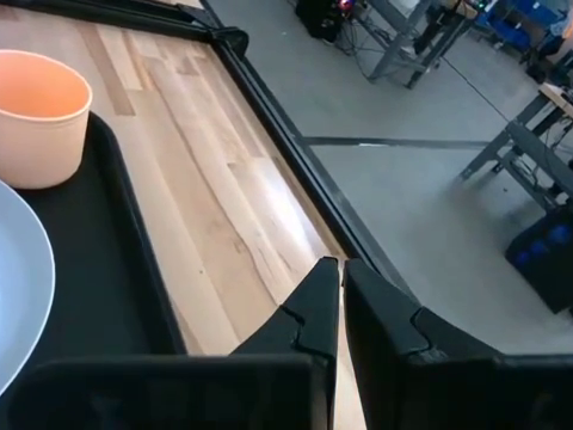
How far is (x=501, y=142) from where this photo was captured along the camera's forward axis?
9.088 feet

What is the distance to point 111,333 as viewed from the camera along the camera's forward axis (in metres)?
0.314

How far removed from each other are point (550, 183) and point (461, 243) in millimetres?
1138

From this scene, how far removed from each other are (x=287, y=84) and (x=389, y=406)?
8.965 ft

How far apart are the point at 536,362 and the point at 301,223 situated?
0.460m

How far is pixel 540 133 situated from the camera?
2.810 m

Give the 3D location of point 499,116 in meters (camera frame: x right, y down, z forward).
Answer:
(2.493, -1.152, 4.343)

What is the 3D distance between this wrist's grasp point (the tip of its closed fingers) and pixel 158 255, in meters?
0.304

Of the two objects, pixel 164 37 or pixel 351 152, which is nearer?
pixel 164 37

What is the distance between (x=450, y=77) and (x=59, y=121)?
4960 mm

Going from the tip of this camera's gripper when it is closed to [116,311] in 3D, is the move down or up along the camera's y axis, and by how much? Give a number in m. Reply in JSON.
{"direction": "down", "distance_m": 0.061}

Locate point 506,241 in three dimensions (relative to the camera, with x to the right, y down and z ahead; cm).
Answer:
(153.7, 18.7, 259.0)

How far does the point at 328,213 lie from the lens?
0.513m

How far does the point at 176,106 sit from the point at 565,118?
10.287 feet

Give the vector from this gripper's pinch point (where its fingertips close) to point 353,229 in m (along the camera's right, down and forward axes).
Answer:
(0.072, 0.001, 0.400)

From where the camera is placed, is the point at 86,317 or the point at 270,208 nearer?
the point at 86,317

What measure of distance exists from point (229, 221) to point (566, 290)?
252.1 centimetres

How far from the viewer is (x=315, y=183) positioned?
53.7cm

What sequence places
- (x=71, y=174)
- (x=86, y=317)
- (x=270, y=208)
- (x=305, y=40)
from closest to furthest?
1. (x=86, y=317)
2. (x=71, y=174)
3. (x=270, y=208)
4. (x=305, y=40)

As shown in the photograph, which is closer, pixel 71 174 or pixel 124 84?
pixel 71 174

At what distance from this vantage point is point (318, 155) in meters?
2.229

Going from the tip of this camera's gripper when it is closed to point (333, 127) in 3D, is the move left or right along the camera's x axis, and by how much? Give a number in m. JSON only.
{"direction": "right", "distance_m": 0.295}

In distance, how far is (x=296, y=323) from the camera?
0.223 ft

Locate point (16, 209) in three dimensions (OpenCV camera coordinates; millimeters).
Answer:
(-218, -4, 326)

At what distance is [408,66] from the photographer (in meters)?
3.385

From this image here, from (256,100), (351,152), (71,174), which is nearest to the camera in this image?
(71,174)

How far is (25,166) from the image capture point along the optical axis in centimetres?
33.1
